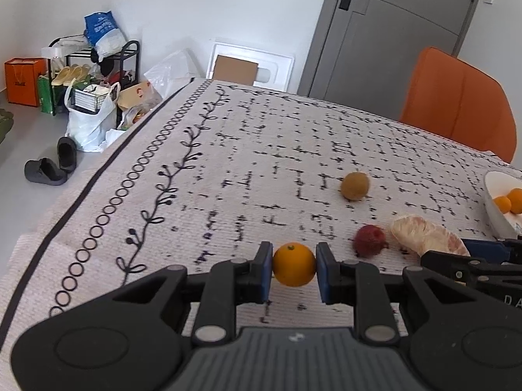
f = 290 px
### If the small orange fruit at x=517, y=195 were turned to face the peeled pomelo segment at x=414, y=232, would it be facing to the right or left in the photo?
left

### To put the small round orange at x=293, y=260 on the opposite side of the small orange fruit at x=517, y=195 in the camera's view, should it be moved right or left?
right

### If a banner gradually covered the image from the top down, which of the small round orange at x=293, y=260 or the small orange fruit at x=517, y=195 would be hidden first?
the small orange fruit

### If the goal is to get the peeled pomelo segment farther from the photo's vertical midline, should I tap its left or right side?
left

